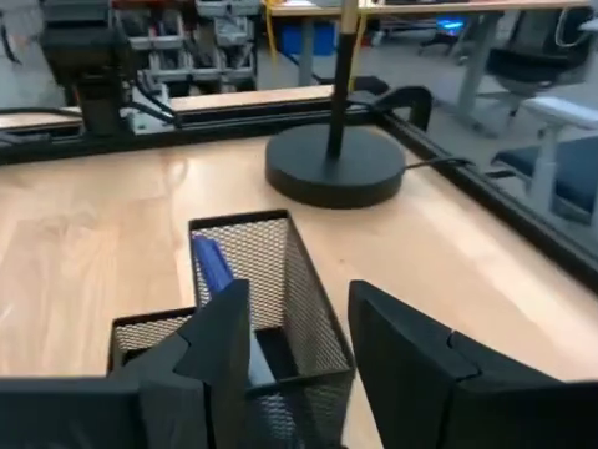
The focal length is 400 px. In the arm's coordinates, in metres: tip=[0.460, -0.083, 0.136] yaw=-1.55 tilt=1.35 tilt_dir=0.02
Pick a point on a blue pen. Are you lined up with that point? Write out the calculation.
Blue pen: at (211, 267)
Going straight down, the gripper lands at: (292, 391)
Offset right in the picture ≈ -0.034 m
Offset up in the picture ≈ 0.073 m
Picture right, in the arm's axes = (cos(yaw), sin(yaw)) = (cos(-1.55), sin(-1.55)) = (0.021, -1.000)
Picture up, in the arm's axes = (-sin(yaw), cos(yaw)) = (1.000, 0.021)
Move = offset right * picture right + offset up * picture up = -0.034 * (0.021, -1.000) + 0.073 * (1.000, 0.021) = (0.072, 0.036) m
Goal = tip + move = (0.460, -0.083) + (0.072, 0.036) = (0.532, -0.047) m
Distance to move = sqrt(0.072^2 + 0.036^2) = 0.080 m
Lined up (within 0.02 m)? 0.080 >= 0.02, so no
